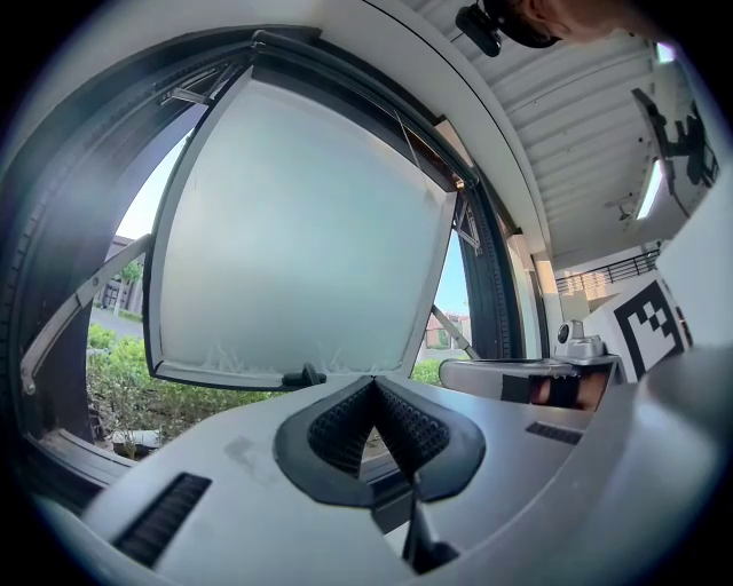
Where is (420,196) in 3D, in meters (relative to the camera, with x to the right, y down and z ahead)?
(0.180, -0.337, 0.553)

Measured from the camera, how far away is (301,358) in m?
0.419

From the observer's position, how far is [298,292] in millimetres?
397

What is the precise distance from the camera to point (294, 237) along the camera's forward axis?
37.4cm

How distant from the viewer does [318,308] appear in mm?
430

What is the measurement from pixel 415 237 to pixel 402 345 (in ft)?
1.255

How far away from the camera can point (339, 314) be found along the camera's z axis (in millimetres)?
463

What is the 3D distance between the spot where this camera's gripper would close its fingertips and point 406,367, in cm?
56.4

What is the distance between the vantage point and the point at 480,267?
49.1 centimetres

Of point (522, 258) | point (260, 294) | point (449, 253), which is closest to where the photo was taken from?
point (260, 294)

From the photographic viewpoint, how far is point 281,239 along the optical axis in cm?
35.8

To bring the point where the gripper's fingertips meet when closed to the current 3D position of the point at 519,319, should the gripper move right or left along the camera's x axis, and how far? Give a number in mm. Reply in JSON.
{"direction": "right", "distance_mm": 396}

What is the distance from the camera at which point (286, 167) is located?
1.086 feet

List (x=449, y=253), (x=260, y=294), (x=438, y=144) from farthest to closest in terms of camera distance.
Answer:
(x=449, y=253)
(x=438, y=144)
(x=260, y=294)

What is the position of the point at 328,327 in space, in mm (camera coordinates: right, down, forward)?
(-112, 98, 450)

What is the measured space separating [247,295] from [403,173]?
57.7cm

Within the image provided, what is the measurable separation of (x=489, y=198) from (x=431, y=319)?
19.65 inches

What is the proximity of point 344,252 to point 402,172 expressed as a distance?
1.125ft

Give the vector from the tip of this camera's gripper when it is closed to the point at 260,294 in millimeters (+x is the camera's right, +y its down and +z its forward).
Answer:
(-254, -46, 241)

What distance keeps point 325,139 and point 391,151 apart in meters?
0.216

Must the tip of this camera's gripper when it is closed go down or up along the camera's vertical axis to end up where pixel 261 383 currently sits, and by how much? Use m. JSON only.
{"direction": "down", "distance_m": 0.176}

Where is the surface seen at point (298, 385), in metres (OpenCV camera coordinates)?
(-0.184, 0.242, 0.395)

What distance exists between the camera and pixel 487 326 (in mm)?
440

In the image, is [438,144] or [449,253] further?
[449,253]

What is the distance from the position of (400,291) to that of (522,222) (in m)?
2.166

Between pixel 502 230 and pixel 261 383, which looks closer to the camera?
pixel 261 383

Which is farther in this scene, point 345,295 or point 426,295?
point 426,295
